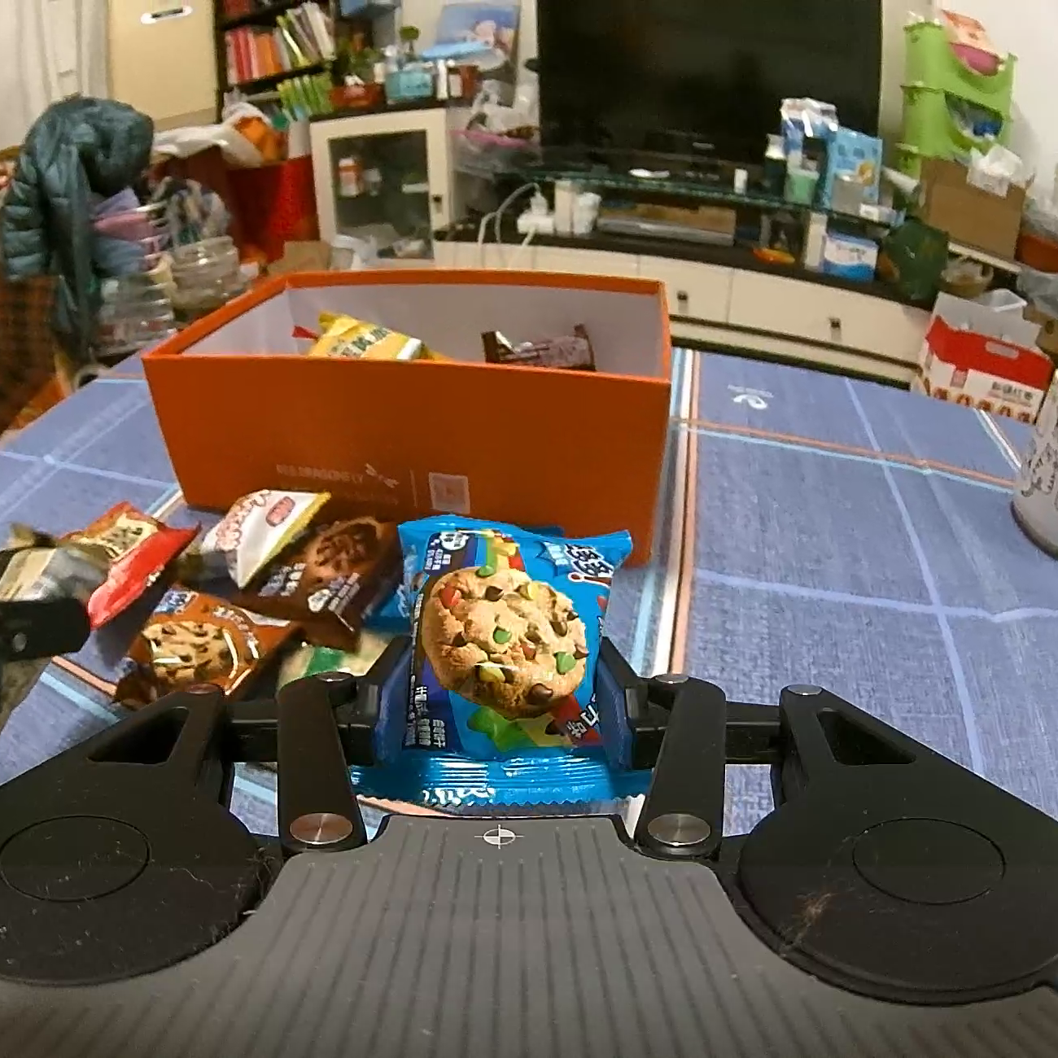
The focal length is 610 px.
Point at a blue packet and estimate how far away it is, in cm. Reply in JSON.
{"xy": [509, 604], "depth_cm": 13.5}
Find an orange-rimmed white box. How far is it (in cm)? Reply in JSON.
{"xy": [464, 435], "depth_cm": 27.4}
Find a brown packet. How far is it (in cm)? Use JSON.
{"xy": [329, 578], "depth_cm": 25.6}
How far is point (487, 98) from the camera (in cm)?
155.9
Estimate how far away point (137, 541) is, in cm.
27.8
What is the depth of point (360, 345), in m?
0.32
